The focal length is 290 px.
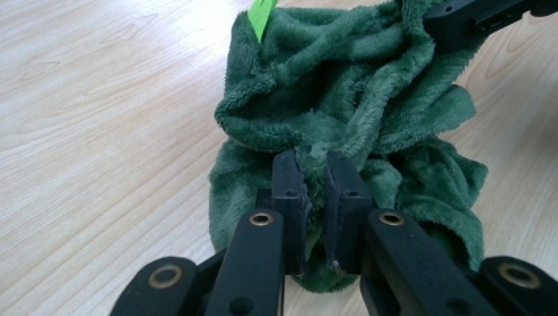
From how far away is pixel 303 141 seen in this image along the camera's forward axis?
11.1 cm

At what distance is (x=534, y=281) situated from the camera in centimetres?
5.3

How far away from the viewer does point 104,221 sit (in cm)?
18.0

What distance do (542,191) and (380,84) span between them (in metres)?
0.17

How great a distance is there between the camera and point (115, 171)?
197 millimetres

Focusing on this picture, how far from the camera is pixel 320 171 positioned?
3.72 inches

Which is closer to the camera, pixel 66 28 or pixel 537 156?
pixel 537 156

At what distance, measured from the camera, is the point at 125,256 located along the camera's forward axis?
17.0 centimetres

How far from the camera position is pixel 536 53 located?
0.884 ft

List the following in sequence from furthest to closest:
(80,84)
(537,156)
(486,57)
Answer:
(486,57) → (80,84) → (537,156)

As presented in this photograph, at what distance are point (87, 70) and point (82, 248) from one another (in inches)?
6.12

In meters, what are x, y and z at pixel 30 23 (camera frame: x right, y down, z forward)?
(-0.237, -0.129, 0.271)

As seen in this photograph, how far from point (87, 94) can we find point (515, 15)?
28.2 centimetres

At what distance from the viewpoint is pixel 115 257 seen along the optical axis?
17.0 cm

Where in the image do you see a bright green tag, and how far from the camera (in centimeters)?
[262, 15], 14.2 centimeters

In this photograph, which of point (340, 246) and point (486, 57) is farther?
point (486, 57)

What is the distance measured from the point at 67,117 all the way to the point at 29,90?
4.9cm

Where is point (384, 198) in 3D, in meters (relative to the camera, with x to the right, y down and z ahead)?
(0.046, 0.017, 0.124)
